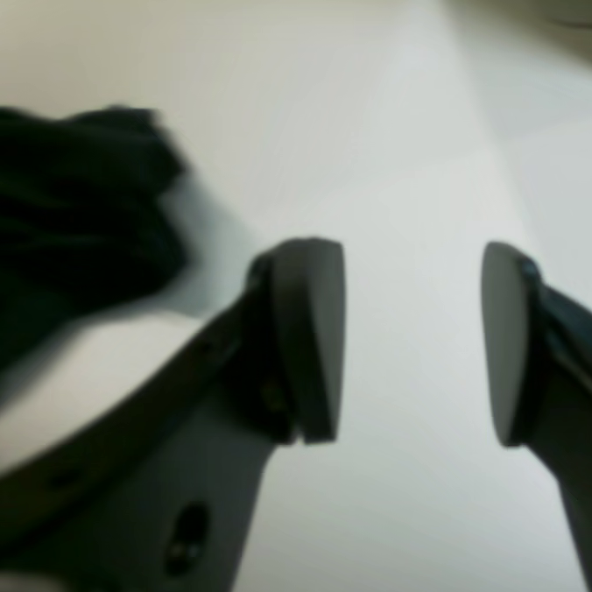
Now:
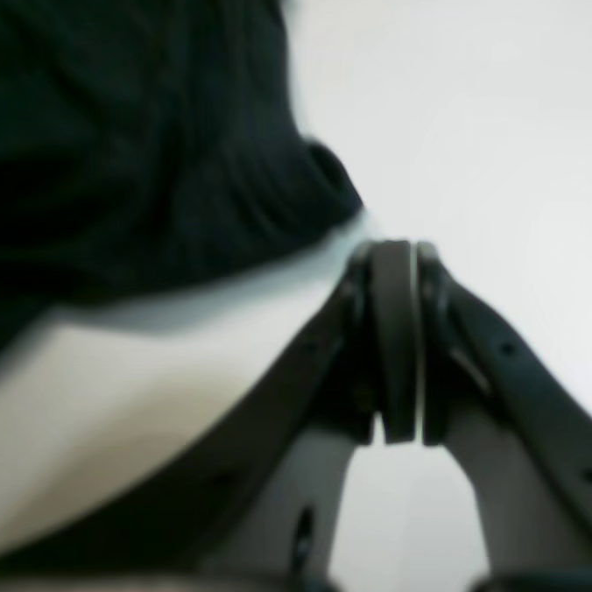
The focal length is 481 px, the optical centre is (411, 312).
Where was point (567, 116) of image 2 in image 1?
[434, 293]
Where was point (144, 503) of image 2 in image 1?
on the gripper
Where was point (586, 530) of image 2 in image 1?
on the gripper
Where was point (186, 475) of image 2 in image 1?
on the gripper
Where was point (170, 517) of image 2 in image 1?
on the gripper
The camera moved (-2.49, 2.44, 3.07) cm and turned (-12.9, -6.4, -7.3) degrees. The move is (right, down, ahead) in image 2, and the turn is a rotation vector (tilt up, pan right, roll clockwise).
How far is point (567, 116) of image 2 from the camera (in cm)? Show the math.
Same point in image 1: (434, 293)
Lens distortion: small
Without the rotation = (434, 293) rotated by (12.9, 6.4, 7.3) degrees = (500, 188)
Parallax in y = 188 − 116 = 72 px
Pixels from centre = 188 − 312 = -124 px
Depth = (focal length × move down − pixels from centre × move ahead) / parallax = (481 × 2.44 − (-124) × 3.07) / 72 = (1173.64 − (-380.68)) / 72 = 1554.32 / 72 = 21.6 cm
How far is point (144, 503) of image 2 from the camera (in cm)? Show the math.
Same point in image 1: it moves with the camera, so can't triangulate
Depth ≈ 5.2 cm
